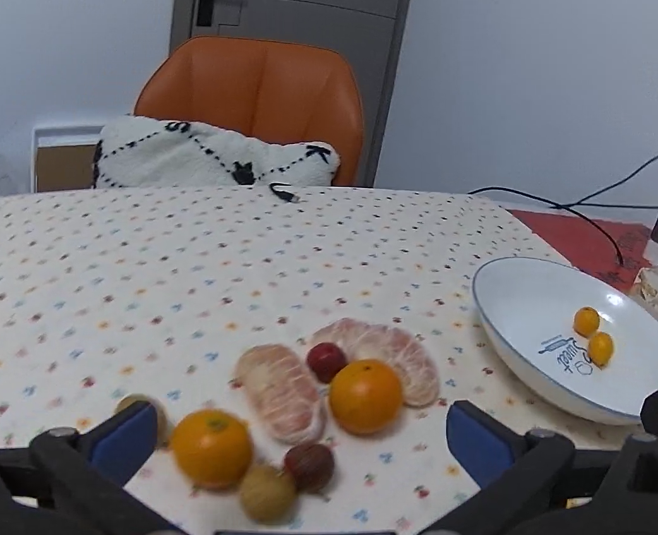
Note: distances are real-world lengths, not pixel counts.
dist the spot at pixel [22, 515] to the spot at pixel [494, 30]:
1513 millimetres
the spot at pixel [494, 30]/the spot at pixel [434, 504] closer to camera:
the spot at pixel [434, 504]
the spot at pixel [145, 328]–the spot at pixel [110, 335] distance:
25 millimetres
